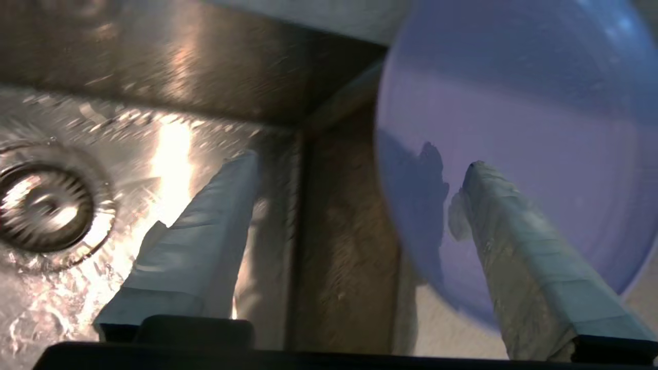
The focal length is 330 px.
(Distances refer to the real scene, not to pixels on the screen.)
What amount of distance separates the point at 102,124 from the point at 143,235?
0.124 metres

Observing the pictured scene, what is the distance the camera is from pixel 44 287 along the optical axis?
1.071ft

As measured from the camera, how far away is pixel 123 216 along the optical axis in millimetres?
351

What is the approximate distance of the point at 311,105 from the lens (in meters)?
0.336

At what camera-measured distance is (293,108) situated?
1.146ft

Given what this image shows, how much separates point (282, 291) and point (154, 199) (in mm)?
183

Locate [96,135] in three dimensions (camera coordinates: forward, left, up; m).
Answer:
(0.344, 0.245, 0.053)

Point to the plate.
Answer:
(514, 113)

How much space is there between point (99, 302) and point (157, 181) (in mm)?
137

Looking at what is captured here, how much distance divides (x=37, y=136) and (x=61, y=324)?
19.1 centimetres

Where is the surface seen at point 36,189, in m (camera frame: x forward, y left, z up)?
(0.326, 0.293, -0.004)

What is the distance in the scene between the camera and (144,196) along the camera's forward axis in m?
0.358

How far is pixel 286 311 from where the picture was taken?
0.408 m

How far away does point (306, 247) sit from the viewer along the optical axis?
389 mm

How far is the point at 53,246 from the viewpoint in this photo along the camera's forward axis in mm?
329
